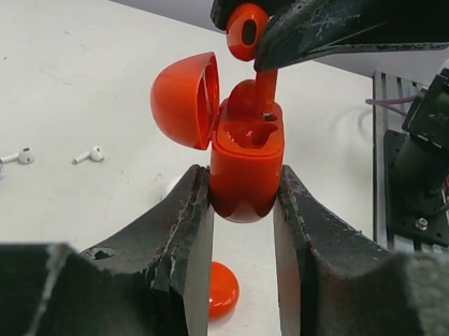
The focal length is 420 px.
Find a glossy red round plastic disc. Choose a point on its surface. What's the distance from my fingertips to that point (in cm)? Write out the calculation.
Where the fingertips would meet: at (244, 175), depth ≈ 14.9 cm
Glossy red round plastic disc: at (223, 280), depth ≈ 34.3 cm
Forward = object depth - fingertip depth = 34.3 - 14.9 = 19.4 cm
Right of the fingertips ≈ -1.7 cm
Down from the fingertips ≈ 11.0 cm
Total distance = √(forward² + right² + down²) = √(19.4² + (-1.7)² + 11.0²) = 22.4 cm
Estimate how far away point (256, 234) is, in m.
0.413
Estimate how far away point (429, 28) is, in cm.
13.3
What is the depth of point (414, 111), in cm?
46.0
